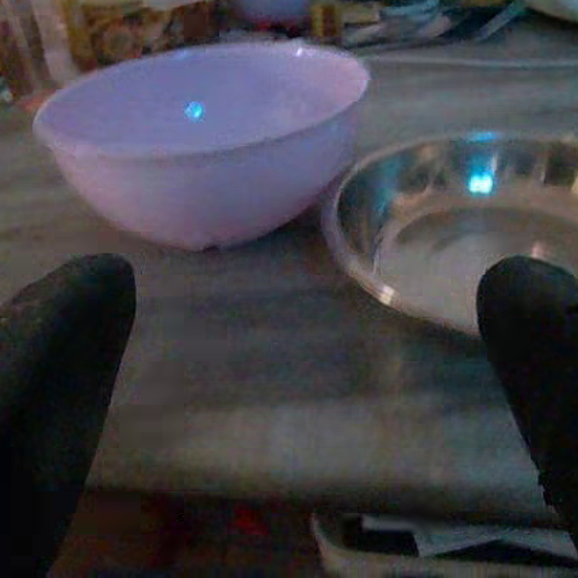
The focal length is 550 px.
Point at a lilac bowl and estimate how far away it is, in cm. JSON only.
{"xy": [263, 150], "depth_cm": 19.3}
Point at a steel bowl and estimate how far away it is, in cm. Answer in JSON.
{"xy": [423, 215], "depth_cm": 24.6}
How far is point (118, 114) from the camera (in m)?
0.289
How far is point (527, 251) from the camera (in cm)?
22.3
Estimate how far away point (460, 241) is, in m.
0.233
